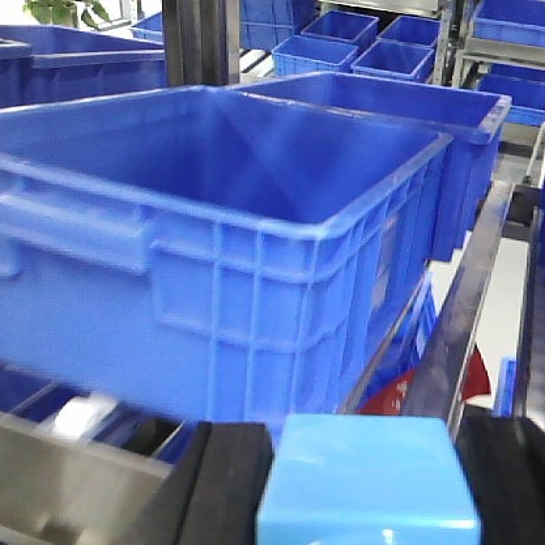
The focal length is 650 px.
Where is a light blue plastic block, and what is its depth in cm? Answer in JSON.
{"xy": [367, 523], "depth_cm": 8.9}
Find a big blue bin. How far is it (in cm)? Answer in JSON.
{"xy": [173, 262], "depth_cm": 38.7}
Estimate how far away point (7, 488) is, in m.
0.423
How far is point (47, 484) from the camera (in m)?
0.411
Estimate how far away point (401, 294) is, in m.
0.662
